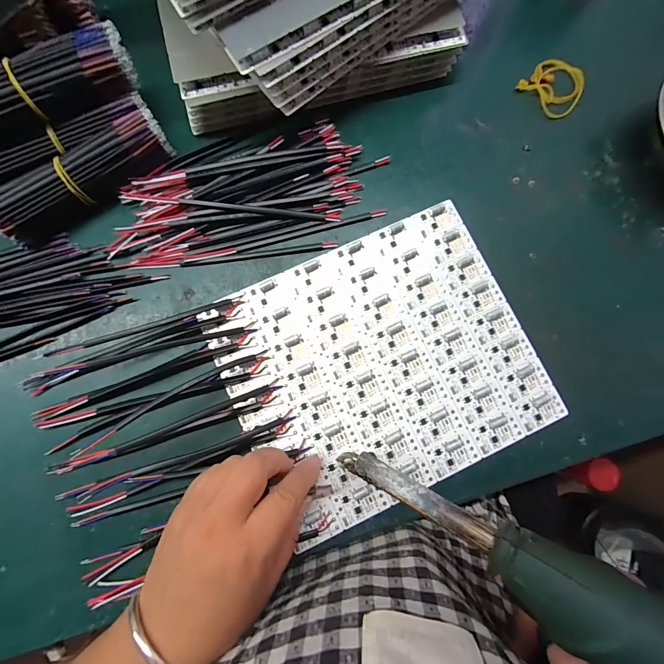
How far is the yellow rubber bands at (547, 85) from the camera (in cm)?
30.6
